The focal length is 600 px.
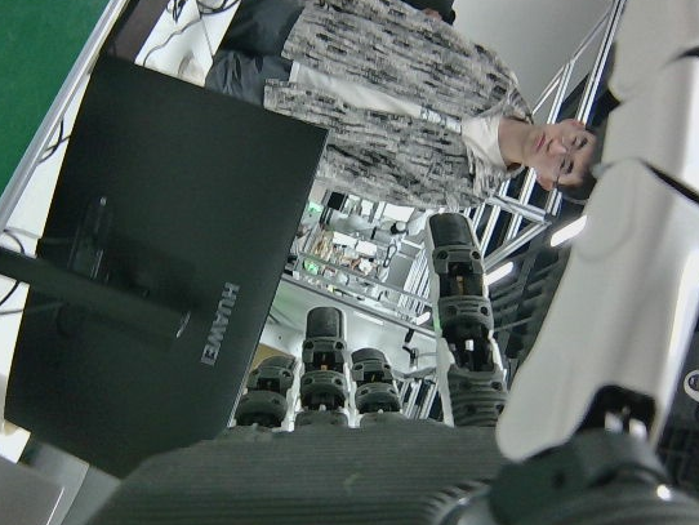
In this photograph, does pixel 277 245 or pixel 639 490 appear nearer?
pixel 639 490

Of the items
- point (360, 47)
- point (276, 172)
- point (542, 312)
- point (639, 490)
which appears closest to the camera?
point (639, 490)

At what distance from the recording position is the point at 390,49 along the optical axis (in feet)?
4.913

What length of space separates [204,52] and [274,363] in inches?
44.55

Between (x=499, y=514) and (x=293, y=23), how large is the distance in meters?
1.529

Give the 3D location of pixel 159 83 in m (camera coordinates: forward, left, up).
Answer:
(0.720, 0.229, 0.216)

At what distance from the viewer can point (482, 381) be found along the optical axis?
0.591 feet

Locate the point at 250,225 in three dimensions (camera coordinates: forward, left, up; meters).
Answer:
(0.705, 0.116, 0.044)

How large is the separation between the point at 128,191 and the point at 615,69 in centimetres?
70.3

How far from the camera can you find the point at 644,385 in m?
0.081

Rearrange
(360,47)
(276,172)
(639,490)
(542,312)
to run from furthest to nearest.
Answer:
(360,47) → (276,172) → (542,312) → (639,490)

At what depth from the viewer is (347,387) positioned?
0.768 feet

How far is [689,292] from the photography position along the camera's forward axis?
8.5 centimetres

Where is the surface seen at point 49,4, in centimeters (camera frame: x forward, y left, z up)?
(32.1, 16.2, 13.9)

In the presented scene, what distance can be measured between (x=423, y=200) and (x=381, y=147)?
190 millimetres

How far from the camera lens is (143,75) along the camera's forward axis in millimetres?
722

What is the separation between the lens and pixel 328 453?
105 millimetres

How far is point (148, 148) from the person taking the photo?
0.725 meters

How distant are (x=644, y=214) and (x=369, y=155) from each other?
4.847ft

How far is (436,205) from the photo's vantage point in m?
1.605

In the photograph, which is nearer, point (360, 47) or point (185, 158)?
point (185, 158)

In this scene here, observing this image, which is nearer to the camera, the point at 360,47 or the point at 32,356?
the point at 32,356

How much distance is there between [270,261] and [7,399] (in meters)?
0.429
